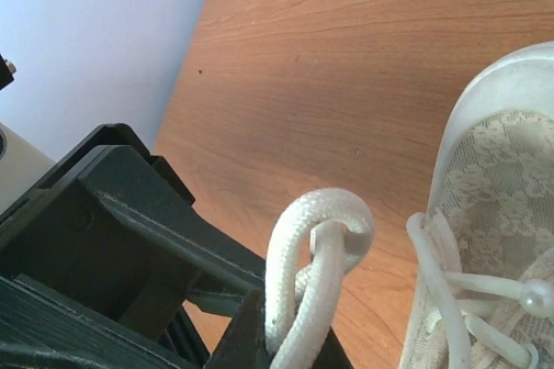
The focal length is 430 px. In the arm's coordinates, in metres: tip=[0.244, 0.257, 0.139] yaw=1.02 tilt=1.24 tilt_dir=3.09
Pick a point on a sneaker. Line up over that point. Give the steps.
Sneaker: pixel (517, 237)
Spot straight below the gripper: (497, 342)
Gap right in the image ≈ 0.004 m
Gap up in the image ≈ 0.039 m
Image right, in the arm's axes = (cos(yaw), sin(yaw)) = (cos(1.02), sin(1.02)) = (0.523, 0.852)
Image up, in the arm's axes = (-sin(yaw), cos(yaw)) = (-0.852, 0.523)
Move = gap right · image right + gap up · image up = 0.004 · (0.523, 0.852) + 0.039 · (-0.852, 0.523) = (-0.031, 0.024) m
New position = tip + move = (0.244, 0.257) + (-0.031, 0.024) = (0.213, 0.281) m
Distance to move = √((-0.031)² + 0.024²) = 0.039 m
Lined up before moving (within 0.02 m)? 0.039 ≥ 0.02, so no
